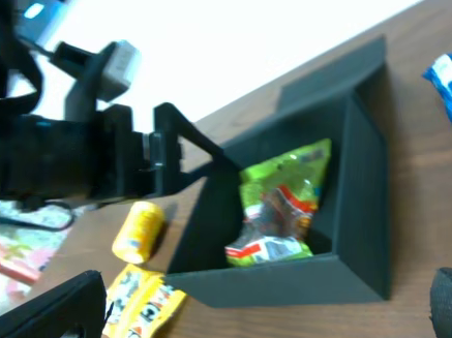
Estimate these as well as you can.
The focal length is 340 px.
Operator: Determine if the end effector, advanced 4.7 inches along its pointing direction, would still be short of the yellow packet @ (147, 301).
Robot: Yes
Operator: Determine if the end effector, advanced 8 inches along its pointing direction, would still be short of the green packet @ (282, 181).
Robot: Yes
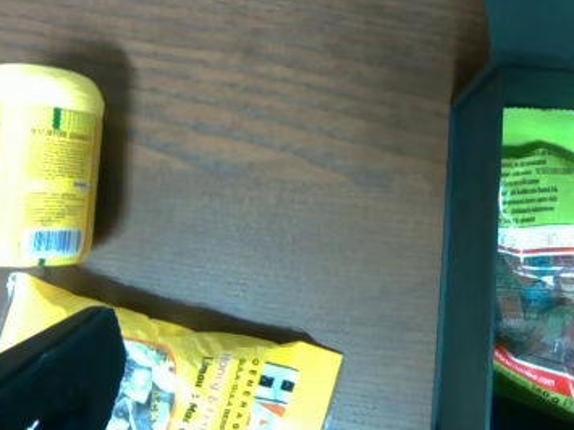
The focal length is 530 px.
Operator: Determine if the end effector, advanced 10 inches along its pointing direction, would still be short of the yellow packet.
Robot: No
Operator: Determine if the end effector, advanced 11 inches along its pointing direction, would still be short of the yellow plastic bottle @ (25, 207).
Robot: No
